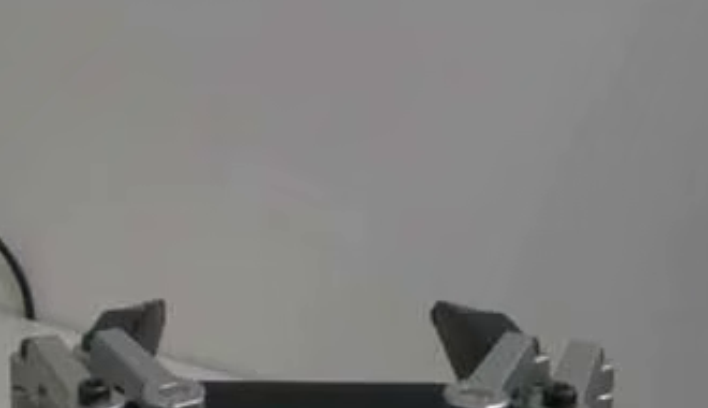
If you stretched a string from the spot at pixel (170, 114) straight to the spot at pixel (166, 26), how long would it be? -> Estimated: 6.8 centimetres.
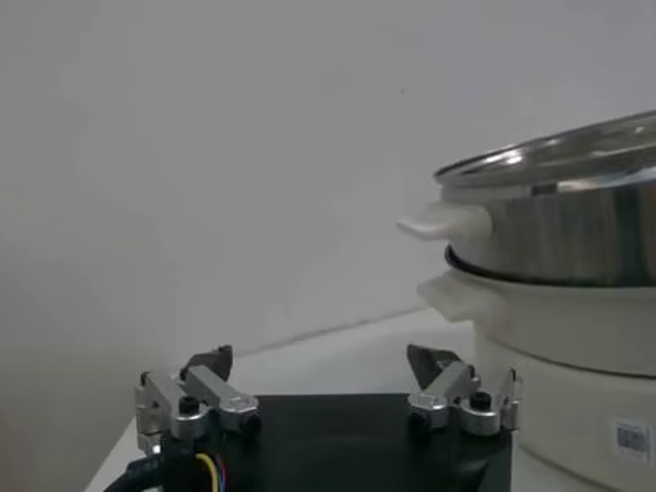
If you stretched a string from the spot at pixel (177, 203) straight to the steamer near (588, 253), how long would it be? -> Estimated: 53.4 centimetres.
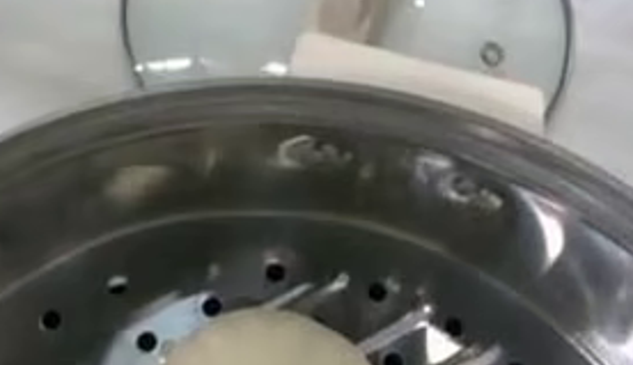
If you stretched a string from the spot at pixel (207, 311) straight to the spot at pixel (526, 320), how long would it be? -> Estimated: 10.6 centimetres.
